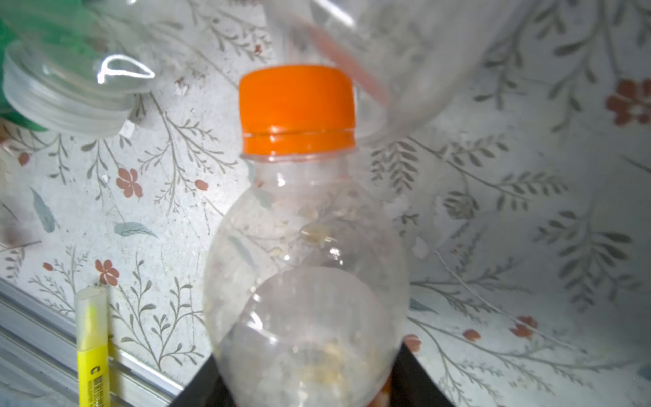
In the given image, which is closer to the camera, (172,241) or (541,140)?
(541,140)

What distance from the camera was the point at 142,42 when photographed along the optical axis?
12.2cm

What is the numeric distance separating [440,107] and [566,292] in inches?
4.11

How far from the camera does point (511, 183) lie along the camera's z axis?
106mm

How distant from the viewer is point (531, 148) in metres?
0.10

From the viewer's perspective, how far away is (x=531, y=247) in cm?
10.9

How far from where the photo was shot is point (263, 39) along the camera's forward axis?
0.368ft

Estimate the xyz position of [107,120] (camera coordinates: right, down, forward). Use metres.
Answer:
(-0.098, -0.035, 0.109)

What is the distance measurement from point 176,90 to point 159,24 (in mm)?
31

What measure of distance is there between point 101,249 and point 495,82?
0.24 m

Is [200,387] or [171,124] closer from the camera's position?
[200,387]

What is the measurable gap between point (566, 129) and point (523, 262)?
0.06 meters

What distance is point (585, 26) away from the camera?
9.2 centimetres

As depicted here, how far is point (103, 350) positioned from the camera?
157 mm

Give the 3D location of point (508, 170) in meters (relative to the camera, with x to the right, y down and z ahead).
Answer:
(0.090, -0.013, 0.105)

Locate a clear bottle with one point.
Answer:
[302, 247]

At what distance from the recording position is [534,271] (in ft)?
0.36

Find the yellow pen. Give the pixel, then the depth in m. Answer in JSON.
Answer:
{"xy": [92, 338], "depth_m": 0.151}

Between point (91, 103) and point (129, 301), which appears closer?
point (91, 103)
